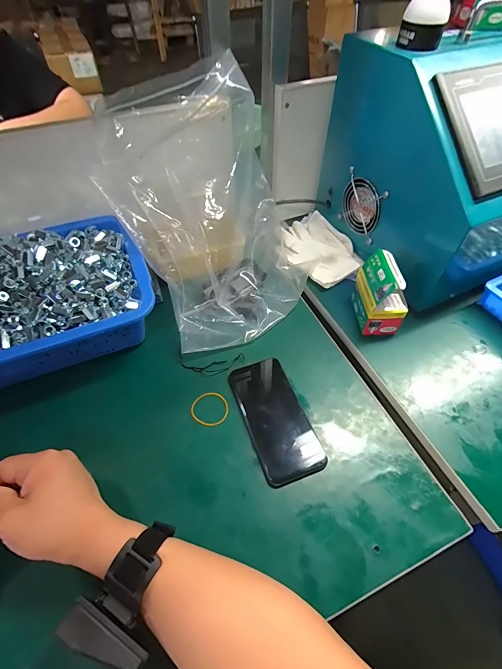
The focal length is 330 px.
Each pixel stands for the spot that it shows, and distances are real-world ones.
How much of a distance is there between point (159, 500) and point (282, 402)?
182 millimetres

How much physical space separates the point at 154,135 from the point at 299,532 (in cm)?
51.0

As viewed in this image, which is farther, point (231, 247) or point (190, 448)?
point (231, 247)

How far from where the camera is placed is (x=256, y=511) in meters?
0.347

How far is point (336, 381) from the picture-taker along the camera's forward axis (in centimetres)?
45.1

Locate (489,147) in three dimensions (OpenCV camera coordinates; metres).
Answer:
(0.280, -0.220, 0.387)

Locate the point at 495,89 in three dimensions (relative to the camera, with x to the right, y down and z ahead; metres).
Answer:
(0.293, -0.294, 0.396)

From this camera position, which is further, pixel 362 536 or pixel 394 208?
pixel 394 208

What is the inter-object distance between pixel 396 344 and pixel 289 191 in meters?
0.338

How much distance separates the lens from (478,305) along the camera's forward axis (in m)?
0.527

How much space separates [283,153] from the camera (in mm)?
560

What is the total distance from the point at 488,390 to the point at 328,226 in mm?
374

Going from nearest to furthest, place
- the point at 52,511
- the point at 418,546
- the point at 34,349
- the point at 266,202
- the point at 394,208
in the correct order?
the point at 52,511
the point at 418,546
the point at 34,349
the point at 394,208
the point at 266,202

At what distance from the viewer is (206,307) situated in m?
0.482

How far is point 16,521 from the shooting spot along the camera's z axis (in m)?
0.268

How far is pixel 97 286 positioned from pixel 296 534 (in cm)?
36.1

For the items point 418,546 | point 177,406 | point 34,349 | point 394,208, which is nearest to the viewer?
point 418,546

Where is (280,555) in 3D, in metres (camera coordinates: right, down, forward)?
(0.030, 0.219, 0.327)

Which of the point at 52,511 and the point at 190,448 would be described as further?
the point at 190,448

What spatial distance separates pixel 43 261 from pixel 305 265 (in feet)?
1.229

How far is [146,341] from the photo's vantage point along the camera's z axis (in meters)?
0.484

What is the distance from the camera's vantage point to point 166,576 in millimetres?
262

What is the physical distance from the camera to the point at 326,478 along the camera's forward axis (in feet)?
1.221
